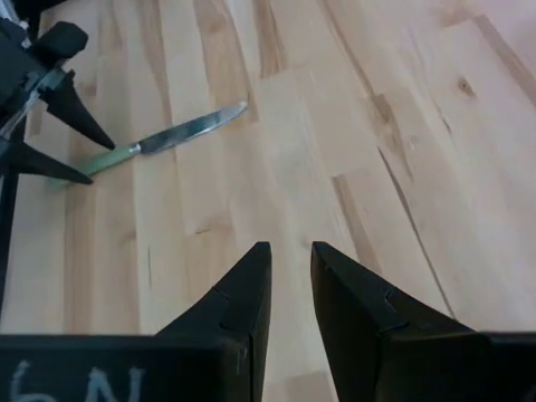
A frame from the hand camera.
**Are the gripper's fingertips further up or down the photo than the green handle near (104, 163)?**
Down.

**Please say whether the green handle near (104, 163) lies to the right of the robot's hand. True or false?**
False.

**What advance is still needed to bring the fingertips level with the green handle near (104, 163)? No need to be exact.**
26 centimeters.

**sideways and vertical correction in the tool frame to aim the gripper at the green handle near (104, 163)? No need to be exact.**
17 centimeters left / 4 centimeters down.

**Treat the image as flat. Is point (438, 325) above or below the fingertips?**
Below.

